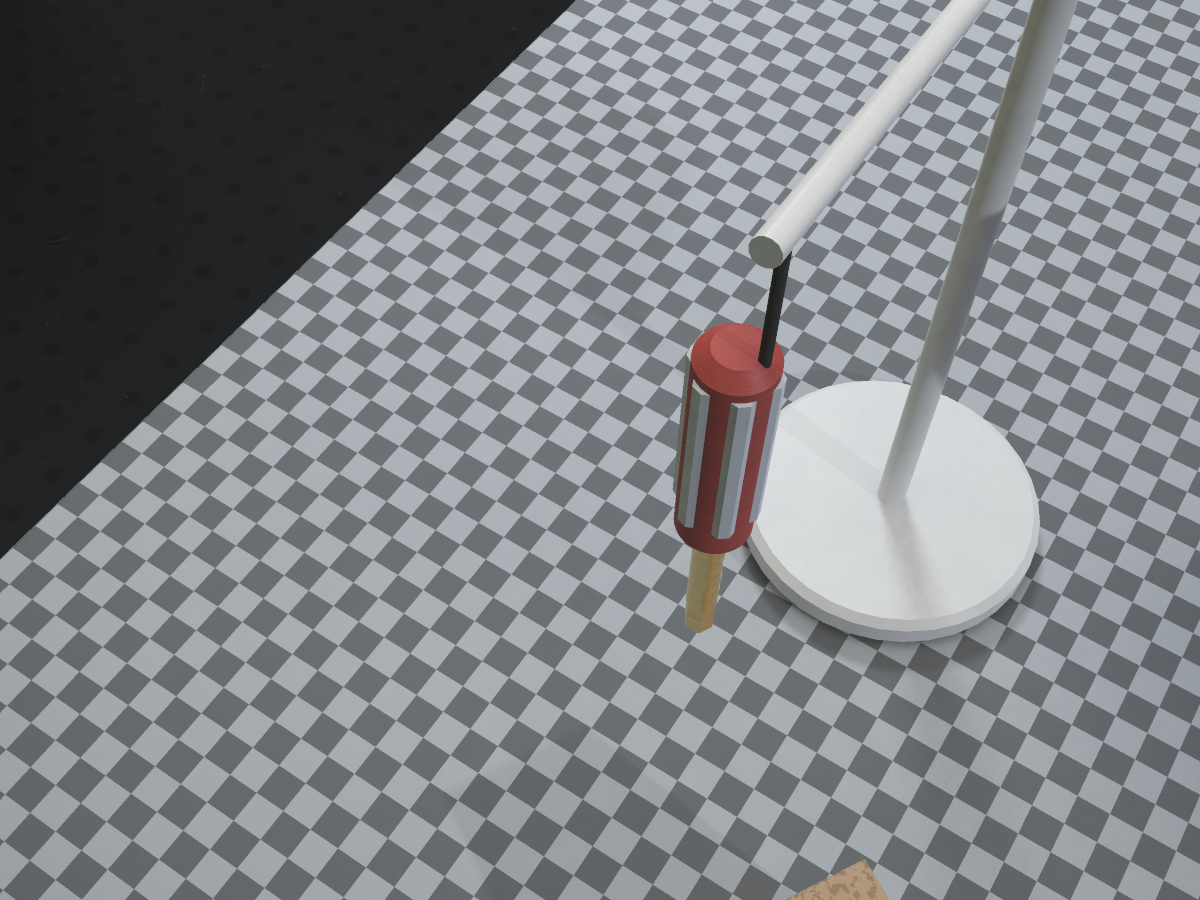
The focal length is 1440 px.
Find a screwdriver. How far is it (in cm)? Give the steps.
Pixel: (723, 453)
Endpoints: (674, 473), (765, 483)
Apparent size = sqrt((765 - 674)**2 + (483 - 473)**2) = 92 px
Real size ~ 1.7 cm
Distance = focal length * real size / apparent size = 1440 * 1.7 / 92 = 26.6 cm
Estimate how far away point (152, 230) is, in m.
1.673
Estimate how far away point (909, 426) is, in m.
0.497
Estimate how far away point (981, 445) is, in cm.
55.3
